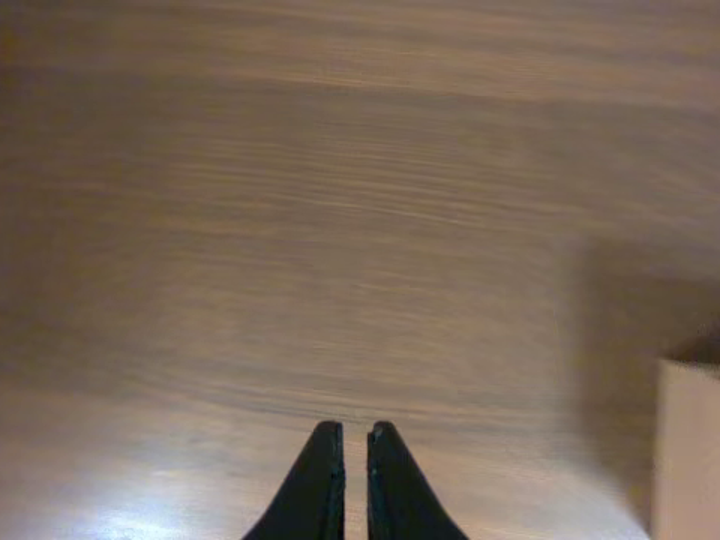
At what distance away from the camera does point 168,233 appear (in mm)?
406

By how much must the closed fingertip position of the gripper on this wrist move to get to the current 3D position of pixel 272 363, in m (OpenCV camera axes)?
(-0.070, 0.041, 0.295)

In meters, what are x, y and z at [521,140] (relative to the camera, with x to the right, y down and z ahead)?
(0.125, -0.101, 0.376)

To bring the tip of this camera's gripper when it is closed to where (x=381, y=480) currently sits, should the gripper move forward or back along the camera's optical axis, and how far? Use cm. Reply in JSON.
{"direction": "back", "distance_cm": 2.6}

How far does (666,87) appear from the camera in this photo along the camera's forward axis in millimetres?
365

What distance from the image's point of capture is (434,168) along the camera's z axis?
383mm

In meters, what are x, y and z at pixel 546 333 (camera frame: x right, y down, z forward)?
(0.141, 0.048, 0.366)

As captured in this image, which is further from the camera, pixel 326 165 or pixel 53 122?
pixel 53 122

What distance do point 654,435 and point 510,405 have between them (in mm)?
106

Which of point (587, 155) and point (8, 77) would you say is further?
point (8, 77)

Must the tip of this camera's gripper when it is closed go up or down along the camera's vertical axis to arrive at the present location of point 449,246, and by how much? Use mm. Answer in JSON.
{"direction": "up", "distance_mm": 52}

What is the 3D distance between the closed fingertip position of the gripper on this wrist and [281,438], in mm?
314

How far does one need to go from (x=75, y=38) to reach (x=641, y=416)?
0.56m

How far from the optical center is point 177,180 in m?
0.41

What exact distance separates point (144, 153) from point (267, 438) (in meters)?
0.26

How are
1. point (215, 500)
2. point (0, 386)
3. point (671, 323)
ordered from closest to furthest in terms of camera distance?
point (671, 323) → point (215, 500) → point (0, 386)

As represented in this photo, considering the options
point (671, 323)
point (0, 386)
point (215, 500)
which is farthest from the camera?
point (0, 386)

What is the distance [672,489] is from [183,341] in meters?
0.38

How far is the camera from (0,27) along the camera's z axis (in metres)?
0.44

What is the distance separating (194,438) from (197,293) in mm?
118

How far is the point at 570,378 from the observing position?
362 millimetres

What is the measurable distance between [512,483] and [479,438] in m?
0.04

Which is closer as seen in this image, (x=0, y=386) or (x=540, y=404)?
(x=540, y=404)

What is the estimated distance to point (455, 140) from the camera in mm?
382

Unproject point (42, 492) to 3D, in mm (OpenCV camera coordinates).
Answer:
(-267, 188, 408)

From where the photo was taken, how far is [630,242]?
1.189 feet

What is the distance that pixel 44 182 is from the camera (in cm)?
42.3
